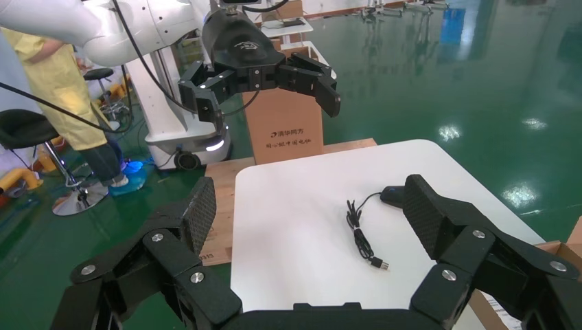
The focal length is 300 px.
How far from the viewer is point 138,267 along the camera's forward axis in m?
0.094

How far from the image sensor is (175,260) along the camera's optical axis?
8.8cm

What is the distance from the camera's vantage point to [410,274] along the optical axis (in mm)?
499

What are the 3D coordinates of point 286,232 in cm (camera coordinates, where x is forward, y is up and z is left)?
(58.8, -12.5, 1.3)

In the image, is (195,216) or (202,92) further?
(202,92)

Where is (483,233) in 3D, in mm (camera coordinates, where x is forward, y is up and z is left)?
(99, -22, -63)

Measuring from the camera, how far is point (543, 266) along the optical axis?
8.7 centimetres

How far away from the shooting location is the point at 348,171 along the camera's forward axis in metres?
0.750

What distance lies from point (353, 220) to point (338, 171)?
18.5cm

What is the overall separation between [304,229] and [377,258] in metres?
0.149

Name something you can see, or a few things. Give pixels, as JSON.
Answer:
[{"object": "carton", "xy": [284, 127]}]

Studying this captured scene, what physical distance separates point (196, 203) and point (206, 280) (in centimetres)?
5.1

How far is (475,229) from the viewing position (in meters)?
0.100

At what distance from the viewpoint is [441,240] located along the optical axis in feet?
0.384

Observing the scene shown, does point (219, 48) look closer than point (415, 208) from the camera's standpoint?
No

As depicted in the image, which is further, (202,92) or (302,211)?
(302,211)

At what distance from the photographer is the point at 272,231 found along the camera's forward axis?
591 millimetres

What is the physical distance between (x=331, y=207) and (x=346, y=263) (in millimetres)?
146
